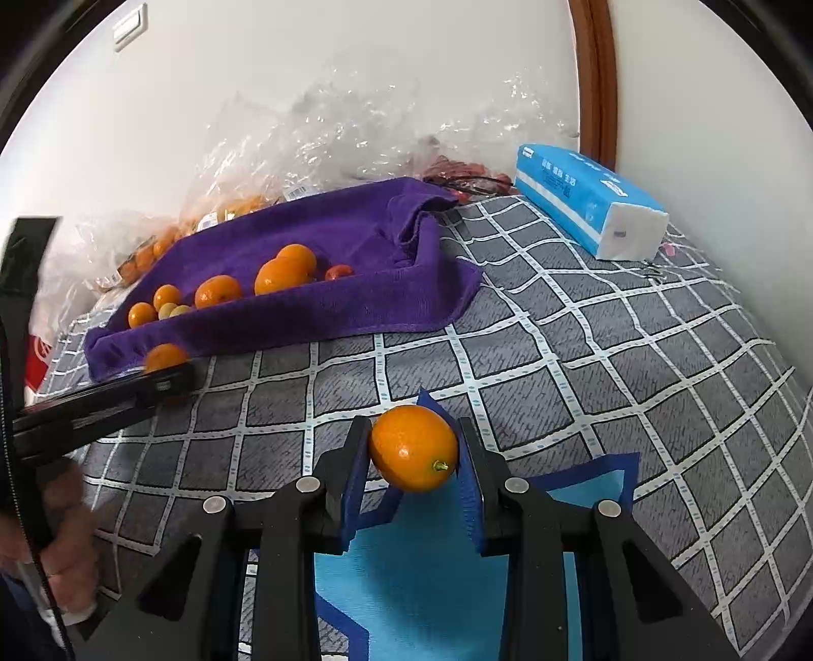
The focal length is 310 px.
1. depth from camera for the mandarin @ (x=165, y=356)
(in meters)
0.157m
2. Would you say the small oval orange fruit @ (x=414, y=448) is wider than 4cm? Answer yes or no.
no
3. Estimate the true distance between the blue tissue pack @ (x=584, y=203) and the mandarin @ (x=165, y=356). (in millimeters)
327mm
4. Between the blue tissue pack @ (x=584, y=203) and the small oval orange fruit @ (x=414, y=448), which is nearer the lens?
the small oval orange fruit
